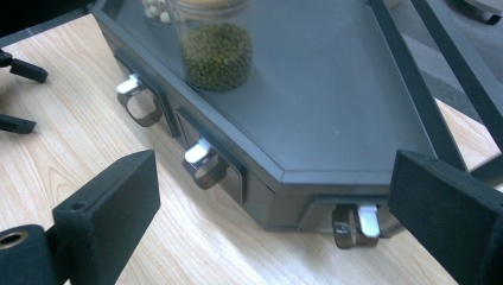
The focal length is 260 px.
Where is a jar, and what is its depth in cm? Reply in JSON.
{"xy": [214, 21], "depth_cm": 17.3}
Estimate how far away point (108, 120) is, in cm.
35.3
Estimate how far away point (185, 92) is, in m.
0.20
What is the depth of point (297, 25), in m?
0.28
